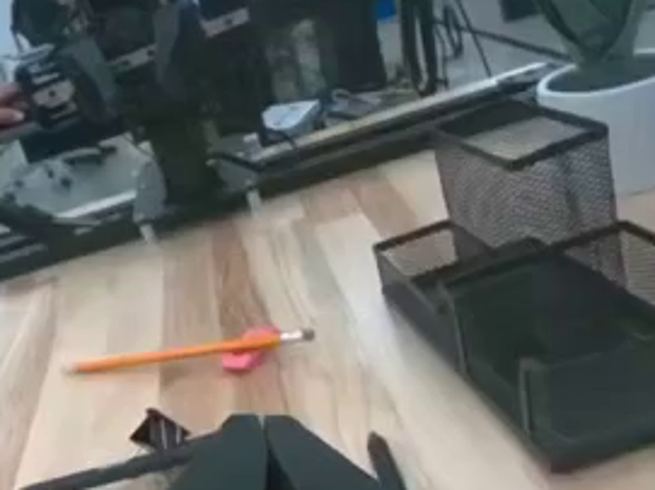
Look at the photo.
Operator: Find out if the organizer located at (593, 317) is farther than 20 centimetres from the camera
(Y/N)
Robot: Y
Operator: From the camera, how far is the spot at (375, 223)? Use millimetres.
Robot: 647 millimetres
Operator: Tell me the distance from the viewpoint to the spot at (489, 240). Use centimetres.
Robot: 47.7 centimetres
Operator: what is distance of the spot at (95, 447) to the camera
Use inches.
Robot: 17.2 inches
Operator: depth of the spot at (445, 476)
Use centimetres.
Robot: 35.8 centimetres
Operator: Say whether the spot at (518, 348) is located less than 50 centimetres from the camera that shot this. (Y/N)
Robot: Y
